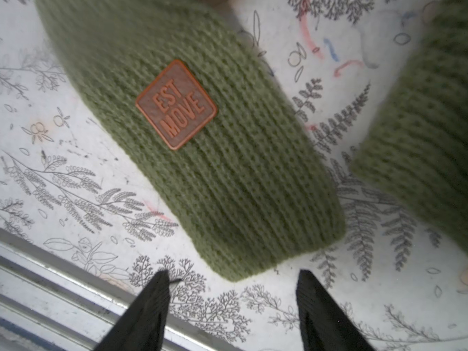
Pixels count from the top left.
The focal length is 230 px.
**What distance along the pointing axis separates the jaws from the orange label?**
~48mm

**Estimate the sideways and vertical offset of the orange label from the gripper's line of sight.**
left by 28mm, then up by 56mm

